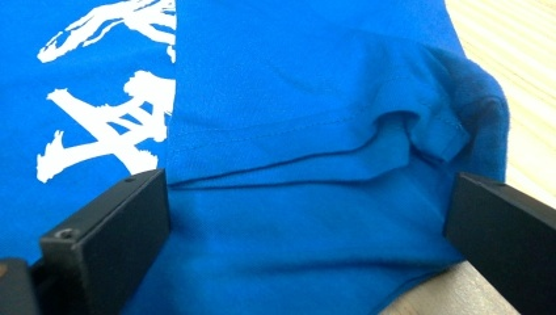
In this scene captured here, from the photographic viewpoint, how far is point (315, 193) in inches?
3.50

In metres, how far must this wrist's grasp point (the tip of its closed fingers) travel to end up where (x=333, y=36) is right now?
0.057

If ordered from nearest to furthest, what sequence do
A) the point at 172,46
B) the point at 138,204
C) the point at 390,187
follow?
the point at 138,204
the point at 390,187
the point at 172,46

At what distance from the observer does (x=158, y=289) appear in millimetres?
78

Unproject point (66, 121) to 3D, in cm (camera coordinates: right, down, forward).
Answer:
(-7.3, -1.2, 9.7)

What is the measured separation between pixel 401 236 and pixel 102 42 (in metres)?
0.133

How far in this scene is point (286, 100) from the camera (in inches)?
3.94

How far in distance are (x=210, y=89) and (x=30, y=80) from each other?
0.068 metres

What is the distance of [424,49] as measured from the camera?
0.335 ft

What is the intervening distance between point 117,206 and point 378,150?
7.6 centimetres

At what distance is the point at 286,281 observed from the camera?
3.11 inches

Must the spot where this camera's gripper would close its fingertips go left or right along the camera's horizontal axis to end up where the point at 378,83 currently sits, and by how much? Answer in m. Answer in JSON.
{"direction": "right", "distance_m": 0.027}

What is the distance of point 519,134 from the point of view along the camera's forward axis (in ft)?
0.367

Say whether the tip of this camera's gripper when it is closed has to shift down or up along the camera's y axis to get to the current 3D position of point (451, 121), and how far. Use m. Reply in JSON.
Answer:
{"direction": "up", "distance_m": 0.019}

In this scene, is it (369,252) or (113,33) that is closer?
(369,252)

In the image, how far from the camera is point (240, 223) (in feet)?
0.279

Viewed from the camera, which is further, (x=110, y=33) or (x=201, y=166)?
(x=110, y=33)

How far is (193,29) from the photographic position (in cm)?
11.6

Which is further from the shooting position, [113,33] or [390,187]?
[113,33]

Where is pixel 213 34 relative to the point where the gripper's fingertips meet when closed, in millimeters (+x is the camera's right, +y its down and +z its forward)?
(-35, -56, 1)

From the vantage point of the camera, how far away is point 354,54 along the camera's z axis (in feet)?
0.356

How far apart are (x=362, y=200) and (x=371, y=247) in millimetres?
14

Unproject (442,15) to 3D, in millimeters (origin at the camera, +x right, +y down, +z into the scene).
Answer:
(74, -64, 127)

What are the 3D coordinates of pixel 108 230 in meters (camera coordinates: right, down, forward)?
(-0.034, 0.014, 0.056)

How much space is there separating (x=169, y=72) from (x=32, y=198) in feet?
0.195

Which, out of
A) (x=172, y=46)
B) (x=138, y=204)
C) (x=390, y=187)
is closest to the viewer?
(x=138, y=204)
